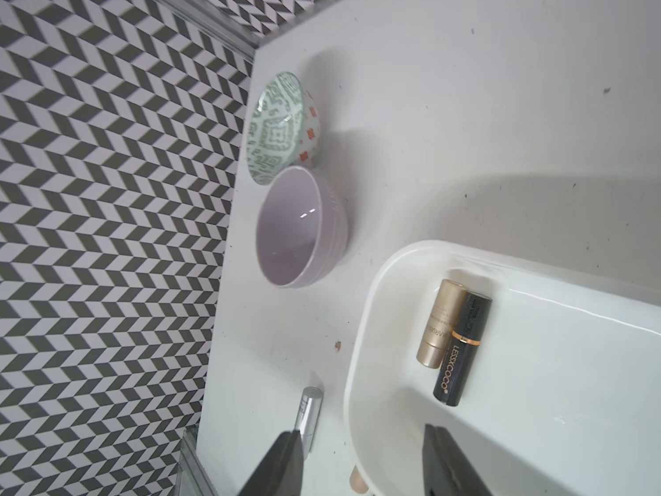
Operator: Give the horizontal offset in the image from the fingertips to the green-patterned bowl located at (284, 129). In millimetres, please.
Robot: 78 millimetres left.
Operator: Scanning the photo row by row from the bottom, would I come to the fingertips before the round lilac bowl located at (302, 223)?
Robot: Yes.
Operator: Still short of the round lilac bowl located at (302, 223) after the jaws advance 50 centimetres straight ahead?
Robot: No.
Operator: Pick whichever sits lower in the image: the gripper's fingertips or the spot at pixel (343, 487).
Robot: The spot at pixel (343, 487).
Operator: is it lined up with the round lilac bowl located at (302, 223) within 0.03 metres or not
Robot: No.
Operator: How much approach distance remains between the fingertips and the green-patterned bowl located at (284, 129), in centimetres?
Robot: 35.0 centimetres.
